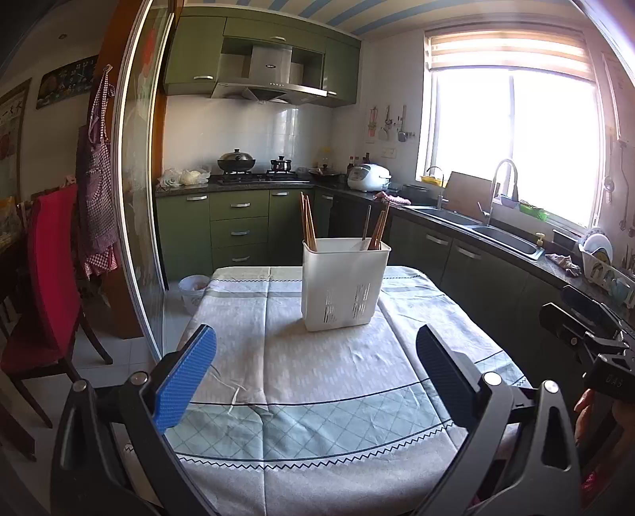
Question: Distance of the sink at <504, 234> from camera < 0.57 m?
Answer: No.

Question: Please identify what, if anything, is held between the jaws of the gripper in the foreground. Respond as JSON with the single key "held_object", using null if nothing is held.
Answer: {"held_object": null}

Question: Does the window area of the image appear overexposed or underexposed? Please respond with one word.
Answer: Overexposed

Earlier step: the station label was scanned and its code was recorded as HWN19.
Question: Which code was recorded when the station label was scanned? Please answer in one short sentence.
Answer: The recorded station code was HWN19.

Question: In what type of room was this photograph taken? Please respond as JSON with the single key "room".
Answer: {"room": "kitchen"}

